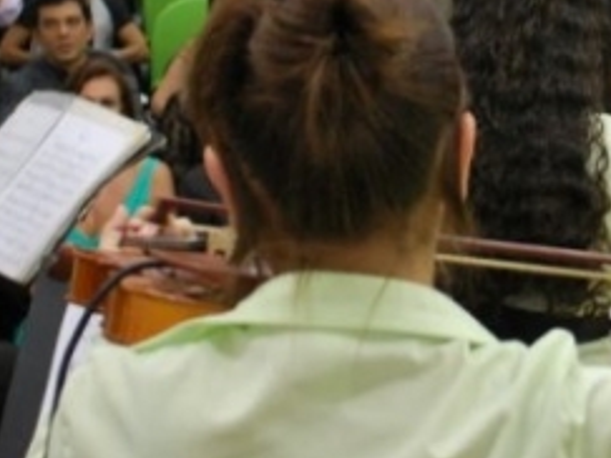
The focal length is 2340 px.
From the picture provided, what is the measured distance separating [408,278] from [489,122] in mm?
1159

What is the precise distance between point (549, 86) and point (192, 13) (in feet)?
14.4

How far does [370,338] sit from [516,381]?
0.10m

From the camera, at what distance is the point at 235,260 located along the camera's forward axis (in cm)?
173

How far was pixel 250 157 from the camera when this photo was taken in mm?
1583

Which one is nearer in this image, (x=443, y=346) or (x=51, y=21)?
(x=443, y=346)

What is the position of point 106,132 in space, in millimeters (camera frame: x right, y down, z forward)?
(-243, -118, 2855)

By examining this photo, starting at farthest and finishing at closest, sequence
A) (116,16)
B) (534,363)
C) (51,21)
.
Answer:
(116,16) > (51,21) > (534,363)

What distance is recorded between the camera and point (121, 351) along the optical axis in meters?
1.62

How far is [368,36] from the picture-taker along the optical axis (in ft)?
5.08

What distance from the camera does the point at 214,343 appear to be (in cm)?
157

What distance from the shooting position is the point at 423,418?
1.52 m

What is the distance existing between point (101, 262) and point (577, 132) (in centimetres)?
68

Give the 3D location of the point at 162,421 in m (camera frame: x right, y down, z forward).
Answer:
(-0.10, 0.13, 1.56)

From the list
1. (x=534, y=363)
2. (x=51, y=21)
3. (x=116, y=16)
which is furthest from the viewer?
(x=116, y=16)

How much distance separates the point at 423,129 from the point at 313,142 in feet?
0.25

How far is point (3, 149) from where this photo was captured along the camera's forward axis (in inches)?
116

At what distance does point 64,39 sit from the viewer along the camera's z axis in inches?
245

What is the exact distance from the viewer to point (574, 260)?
2.54 metres

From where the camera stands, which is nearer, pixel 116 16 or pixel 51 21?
pixel 51 21

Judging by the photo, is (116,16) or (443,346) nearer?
(443,346)

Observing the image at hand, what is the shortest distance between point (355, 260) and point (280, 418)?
0.12 m

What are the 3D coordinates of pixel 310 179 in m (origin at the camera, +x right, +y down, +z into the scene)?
(0.00, -0.03, 1.56)
